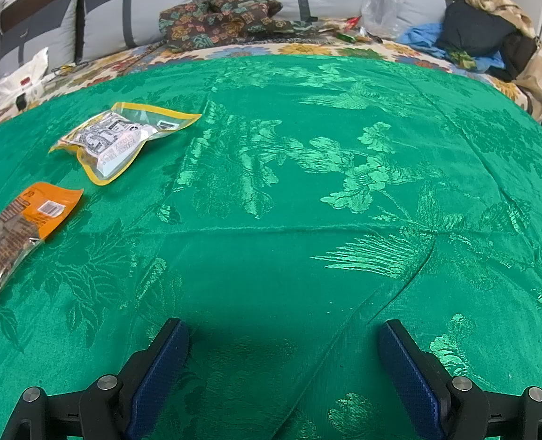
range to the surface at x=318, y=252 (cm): 14.1
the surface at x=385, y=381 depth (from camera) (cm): 9.6
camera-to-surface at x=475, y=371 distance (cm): 9.1
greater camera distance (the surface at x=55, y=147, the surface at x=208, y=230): surface at x=55, y=147
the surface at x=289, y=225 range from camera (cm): 15.3
